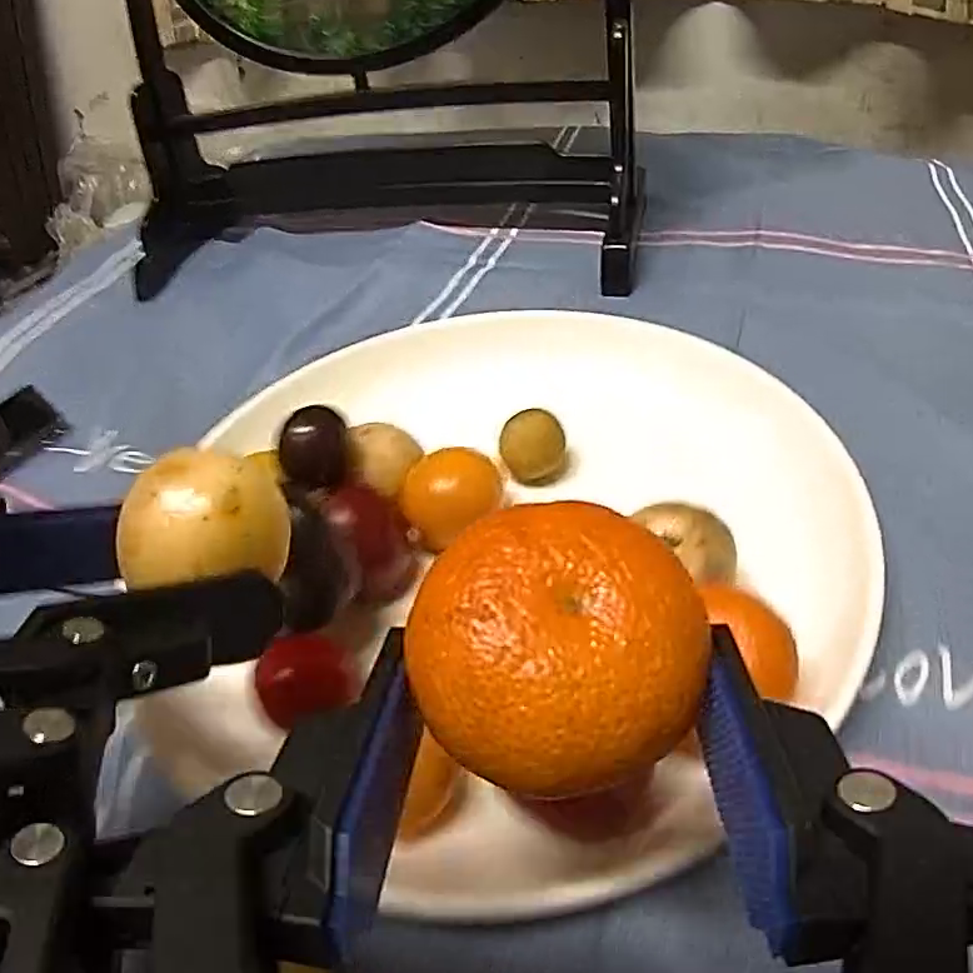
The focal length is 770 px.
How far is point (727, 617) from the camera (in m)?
0.191
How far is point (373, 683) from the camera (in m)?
0.100
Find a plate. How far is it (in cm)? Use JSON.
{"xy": [660, 412], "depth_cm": 30.8}
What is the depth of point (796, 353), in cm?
35.4
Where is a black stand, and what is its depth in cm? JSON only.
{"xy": [570, 186], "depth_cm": 46.8}
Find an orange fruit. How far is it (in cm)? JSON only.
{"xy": [557, 632], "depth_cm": 9.6}
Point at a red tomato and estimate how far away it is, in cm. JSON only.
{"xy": [299, 677], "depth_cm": 20.4}
